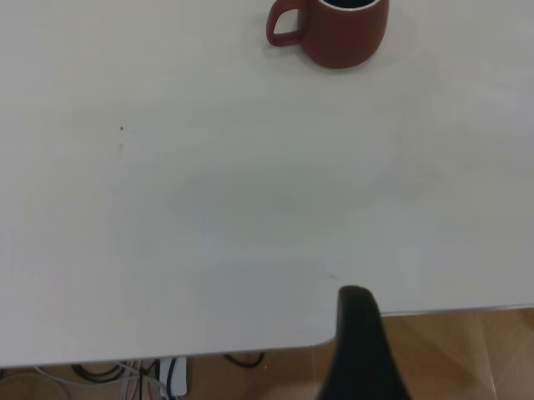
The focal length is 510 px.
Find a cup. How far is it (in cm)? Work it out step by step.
Location: (340, 32)
Endpoints: (266, 34), (384, 34)
Span in the image = 384 − 266 = 118 px
Real span ≈ 12.2 cm
Distance from the camera = focal length × real span ÷ span in the image = 510 × 12.2 ÷ 118 = 52.7 cm
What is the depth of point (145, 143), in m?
0.535
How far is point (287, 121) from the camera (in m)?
0.540
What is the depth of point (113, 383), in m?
1.288
